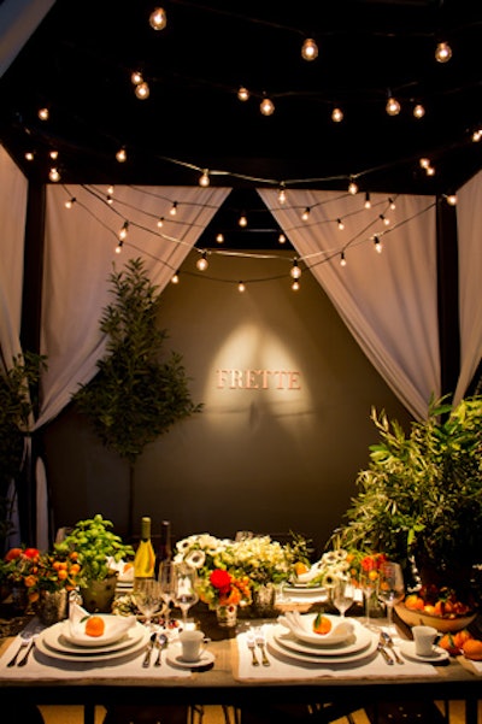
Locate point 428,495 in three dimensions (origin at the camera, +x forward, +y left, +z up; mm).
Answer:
(2709, -783, -559)

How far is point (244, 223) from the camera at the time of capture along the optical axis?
4.73 metres

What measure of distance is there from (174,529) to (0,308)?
2.02 metres

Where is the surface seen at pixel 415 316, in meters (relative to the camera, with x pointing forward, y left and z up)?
(4.92, -1.32, 0.35)

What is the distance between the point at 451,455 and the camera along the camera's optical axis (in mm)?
2738

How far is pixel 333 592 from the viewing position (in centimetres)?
245

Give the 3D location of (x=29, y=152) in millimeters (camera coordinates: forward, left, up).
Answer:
(4418, 1440, 1428)

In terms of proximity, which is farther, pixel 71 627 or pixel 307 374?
pixel 307 374

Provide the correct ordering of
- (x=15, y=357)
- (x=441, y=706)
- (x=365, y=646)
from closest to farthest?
(x=365, y=646)
(x=441, y=706)
(x=15, y=357)

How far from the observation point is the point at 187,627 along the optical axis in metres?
2.47

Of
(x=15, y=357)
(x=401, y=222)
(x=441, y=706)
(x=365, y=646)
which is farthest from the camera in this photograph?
(x=401, y=222)

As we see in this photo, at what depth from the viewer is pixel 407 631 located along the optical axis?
247cm

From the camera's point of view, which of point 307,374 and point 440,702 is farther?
point 307,374

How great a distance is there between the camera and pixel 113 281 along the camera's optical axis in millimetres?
4555

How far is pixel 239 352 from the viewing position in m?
5.03

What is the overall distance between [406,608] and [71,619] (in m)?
1.24

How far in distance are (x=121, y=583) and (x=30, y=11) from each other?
2370mm

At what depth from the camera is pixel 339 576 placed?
248 centimetres

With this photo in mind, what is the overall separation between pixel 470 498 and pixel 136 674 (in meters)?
1.44

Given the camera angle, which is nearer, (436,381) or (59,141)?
(59,141)

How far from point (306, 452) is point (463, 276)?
177 centimetres

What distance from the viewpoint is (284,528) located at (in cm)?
495

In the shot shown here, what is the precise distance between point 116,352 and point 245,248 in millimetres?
1376
